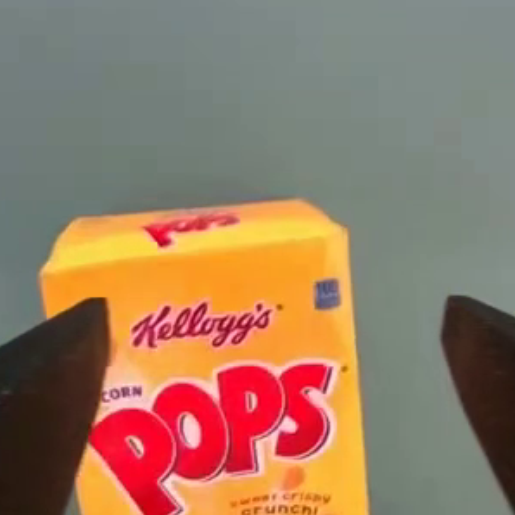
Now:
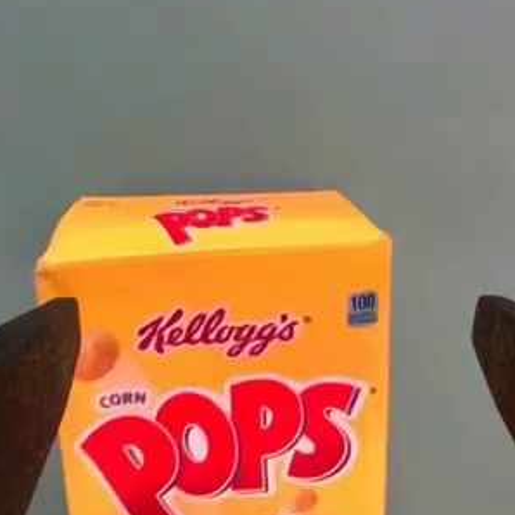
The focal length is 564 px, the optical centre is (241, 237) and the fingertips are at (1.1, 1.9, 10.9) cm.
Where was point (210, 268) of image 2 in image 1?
[191, 267]
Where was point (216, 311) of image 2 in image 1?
[200, 306]
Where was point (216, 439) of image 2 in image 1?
[208, 425]
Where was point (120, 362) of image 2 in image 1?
[117, 358]
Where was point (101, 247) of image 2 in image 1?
[95, 254]
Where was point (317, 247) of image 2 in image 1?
[281, 242]
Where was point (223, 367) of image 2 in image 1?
[209, 356]
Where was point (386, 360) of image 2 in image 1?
[353, 339]
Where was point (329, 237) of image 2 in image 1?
[293, 234]
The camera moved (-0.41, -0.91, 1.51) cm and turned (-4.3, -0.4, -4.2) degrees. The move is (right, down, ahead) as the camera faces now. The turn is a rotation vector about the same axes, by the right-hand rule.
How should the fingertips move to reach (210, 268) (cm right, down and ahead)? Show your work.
Same point in image 1: (191, 267)
Lens distortion: small
Without the rotation = (191, 267) rotated by (4.3, 0.4, 4.2) degrees = (194, 221)
Disparity in y = 221 - 268 = -47 px
Pixels from centre = 221 - 237 = -16 px
Depth = (focal length * move down - pixels from centre * move ahead) / disparity = (564 * (-0.91) - (-16) * 1.51) / (-47) = (-513.24 - (-24.16)) / (-47) = -489.08 / (-47) = 10.4 cm
Right of the camera = (x - centre x) * depth / focal length = (210 - 241) * 10.4 / 564 = -0.6 cm
Down from the camera = (y - centre y) * depth / focal length = (268 - 237) * 10.4 / 564 = 0.6 cm
Offset = (right, down, depth) - fingertips = (-0.6, 0.6, 10.4) - (1.1, 1.9, 10.9) = (-1.7, -1.3, -0.5) cm
Is that point where the fingertips would close? maybe
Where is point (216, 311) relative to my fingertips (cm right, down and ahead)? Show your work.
Same point in image 1: (200, 306)
Lens distortion: small
Without the rotation = (200, 306) rotated by (4.3, 0.4, 4.2) degrees = (201, 260)
Disparity in y = 260 - 311 = -51 px
Pixels from centre = 260 - 237 = 23 px
Depth = (focal length * move down - pixels from centre * move ahead) / disparity = (564 * (-0.91) - 23 * 1.51) / (-51) = (-513.24 - 34.73) / (-51) = -547.97 / (-51) = 10.7 cm
Right of the camera = (x - centre x) * depth / focal length = (216 - 241) * 10.7 / 564 = -0.5 cm
Down from the camera = (y - centre y) * depth / focal length = (311 - 237) * 10.7 / 564 = 1.4 cm
Offset = (right, down, depth) - fingertips = (-0.5, 1.4, 10.7) - (1.1, 1.9, 10.9) = (-1.6, -0.5, -0.2) cm
Is that point where the fingertips would close? yes
